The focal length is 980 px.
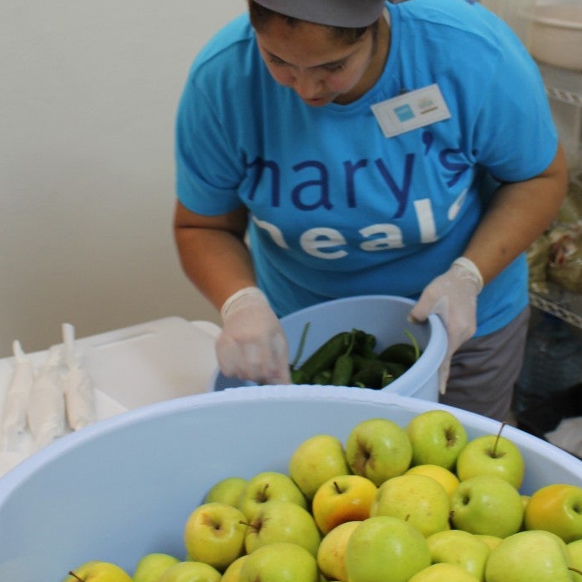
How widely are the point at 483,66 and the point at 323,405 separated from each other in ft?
1.85

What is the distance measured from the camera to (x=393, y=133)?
129 cm

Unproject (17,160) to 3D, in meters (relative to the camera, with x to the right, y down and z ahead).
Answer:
(-0.59, -0.28, 2.15)

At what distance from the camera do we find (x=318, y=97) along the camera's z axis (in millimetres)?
1187

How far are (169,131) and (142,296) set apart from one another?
410 mm

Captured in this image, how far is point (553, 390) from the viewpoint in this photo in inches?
108

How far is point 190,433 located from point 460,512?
0.28 m

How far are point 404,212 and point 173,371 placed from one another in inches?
16.0

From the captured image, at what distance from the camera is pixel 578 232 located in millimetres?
2459

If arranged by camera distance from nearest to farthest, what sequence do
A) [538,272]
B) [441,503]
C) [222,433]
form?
[441,503] → [222,433] → [538,272]

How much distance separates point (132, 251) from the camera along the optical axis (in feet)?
7.74

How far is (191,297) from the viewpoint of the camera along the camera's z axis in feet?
8.17

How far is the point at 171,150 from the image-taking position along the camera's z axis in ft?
7.64

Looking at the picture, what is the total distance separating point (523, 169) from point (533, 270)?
117cm

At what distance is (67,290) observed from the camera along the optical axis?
2.30 meters

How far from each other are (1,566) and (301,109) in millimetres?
722

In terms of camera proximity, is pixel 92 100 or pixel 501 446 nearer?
pixel 501 446

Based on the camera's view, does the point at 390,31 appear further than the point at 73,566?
Yes

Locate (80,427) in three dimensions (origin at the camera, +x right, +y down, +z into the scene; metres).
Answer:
(-0.26, 0.17, 1.21)

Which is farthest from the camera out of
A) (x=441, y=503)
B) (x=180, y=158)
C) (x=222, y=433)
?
(x=180, y=158)

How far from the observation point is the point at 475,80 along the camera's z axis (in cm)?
128

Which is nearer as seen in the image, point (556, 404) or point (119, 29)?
point (119, 29)

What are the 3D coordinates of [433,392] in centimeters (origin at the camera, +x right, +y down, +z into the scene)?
(16, 12, 110)
